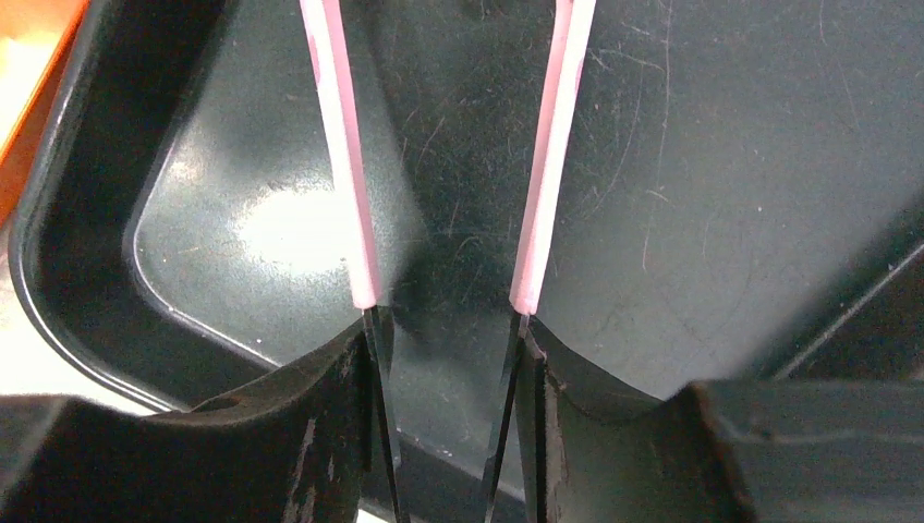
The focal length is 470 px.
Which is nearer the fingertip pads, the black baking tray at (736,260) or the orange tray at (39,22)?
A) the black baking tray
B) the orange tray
A
